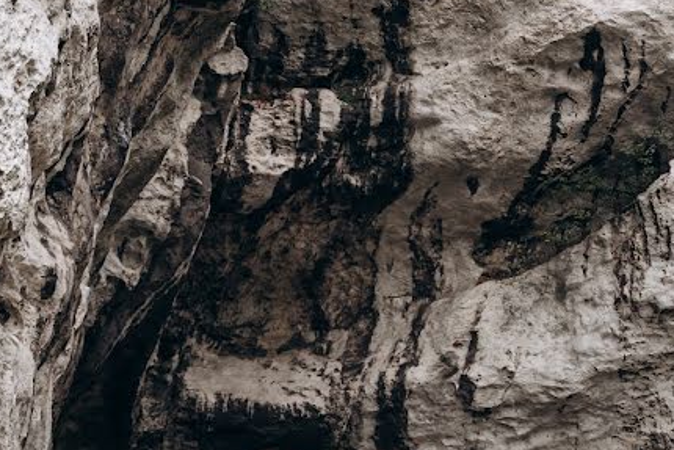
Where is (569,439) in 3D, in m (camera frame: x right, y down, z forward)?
(1.84, 1.70, 11.17)

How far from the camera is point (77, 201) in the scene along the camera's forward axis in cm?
954

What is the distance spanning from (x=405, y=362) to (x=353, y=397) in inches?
20.4

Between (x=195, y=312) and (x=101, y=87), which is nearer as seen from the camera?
(x=101, y=87)

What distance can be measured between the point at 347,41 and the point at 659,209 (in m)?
3.04

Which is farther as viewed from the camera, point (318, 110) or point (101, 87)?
point (318, 110)

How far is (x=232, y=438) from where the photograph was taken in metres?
11.9

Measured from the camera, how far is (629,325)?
10950 millimetres

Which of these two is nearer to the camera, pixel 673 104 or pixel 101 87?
pixel 101 87

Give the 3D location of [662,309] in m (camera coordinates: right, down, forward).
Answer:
(2.50, 0.65, 10.79)

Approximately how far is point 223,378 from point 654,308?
3.63 m

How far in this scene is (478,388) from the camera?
11.3 meters

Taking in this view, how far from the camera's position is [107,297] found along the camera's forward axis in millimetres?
11315

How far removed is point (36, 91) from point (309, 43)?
18.1 feet

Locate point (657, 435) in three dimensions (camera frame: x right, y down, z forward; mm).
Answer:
(2467, 1622, 10811)

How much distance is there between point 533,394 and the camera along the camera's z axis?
1113 centimetres

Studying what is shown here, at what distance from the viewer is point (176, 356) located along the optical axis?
1215 centimetres

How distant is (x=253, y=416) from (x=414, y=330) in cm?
150

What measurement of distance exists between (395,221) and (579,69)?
2.02 meters

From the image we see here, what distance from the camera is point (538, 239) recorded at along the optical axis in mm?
11901

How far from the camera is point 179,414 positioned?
1197 cm
